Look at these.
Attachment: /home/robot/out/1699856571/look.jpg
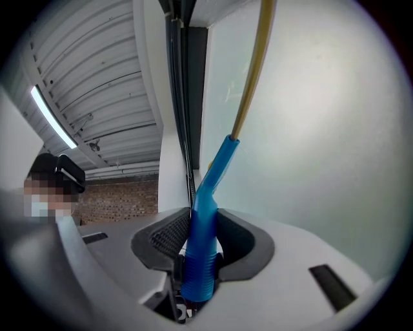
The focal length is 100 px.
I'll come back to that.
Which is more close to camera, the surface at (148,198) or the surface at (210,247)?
the surface at (210,247)
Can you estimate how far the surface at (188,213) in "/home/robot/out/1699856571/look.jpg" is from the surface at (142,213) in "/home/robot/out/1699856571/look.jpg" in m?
approx. 1.88 m
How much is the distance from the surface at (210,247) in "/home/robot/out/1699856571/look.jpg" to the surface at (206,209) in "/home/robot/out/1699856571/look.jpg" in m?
approx. 0.04 m
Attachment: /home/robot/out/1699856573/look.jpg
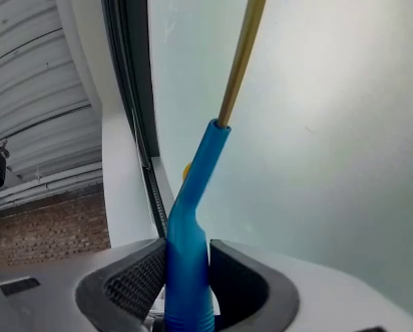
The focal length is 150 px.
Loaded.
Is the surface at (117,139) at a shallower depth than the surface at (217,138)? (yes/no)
no
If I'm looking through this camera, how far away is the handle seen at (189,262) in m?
approx. 0.08 m
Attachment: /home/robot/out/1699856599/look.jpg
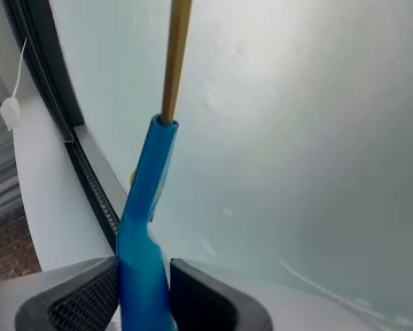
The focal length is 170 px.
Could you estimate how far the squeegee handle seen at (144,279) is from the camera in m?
approx. 0.09 m
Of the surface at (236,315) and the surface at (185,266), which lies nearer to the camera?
the surface at (236,315)
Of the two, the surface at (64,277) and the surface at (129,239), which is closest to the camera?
the surface at (64,277)
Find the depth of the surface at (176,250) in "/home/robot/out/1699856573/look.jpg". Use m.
approx. 0.09 m
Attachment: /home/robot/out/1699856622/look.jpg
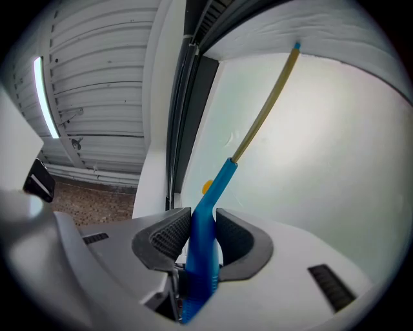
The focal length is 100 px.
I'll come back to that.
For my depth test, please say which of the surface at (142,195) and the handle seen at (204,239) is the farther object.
the surface at (142,195)
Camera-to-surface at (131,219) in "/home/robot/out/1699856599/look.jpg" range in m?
approx. 0.09 m
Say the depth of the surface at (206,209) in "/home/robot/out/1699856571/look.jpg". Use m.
approx. 0.09 m
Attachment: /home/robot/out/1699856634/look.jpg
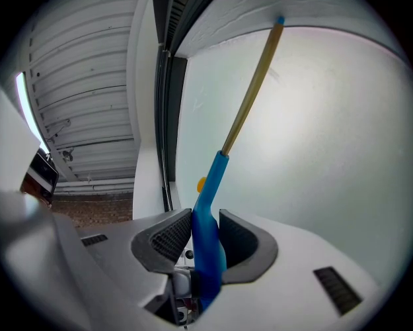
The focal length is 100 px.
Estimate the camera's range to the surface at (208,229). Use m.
approx. 0.09 m
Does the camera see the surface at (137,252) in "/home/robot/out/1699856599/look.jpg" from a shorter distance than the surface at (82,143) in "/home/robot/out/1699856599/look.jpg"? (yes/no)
yes
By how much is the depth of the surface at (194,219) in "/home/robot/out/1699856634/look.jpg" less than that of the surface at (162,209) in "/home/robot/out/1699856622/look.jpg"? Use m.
0.52 m
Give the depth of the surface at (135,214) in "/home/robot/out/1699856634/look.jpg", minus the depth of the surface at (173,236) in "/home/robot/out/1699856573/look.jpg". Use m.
0.49 m
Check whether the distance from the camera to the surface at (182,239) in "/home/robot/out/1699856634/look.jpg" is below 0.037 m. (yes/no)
no
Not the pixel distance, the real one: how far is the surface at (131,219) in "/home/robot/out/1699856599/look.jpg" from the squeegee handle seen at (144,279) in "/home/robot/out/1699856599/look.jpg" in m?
approx. 0.04 m
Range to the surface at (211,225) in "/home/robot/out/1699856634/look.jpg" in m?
approx. 0.09 m
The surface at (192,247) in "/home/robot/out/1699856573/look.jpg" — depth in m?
approx. 0.09 m
